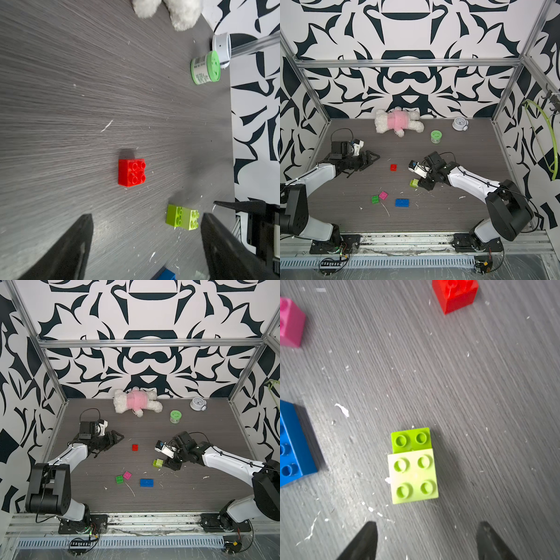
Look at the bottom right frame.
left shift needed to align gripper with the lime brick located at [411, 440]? Yes
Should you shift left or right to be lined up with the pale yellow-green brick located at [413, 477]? Left
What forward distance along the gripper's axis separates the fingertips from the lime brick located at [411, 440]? 0.059 m
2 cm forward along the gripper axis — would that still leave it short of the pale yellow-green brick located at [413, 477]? Yes
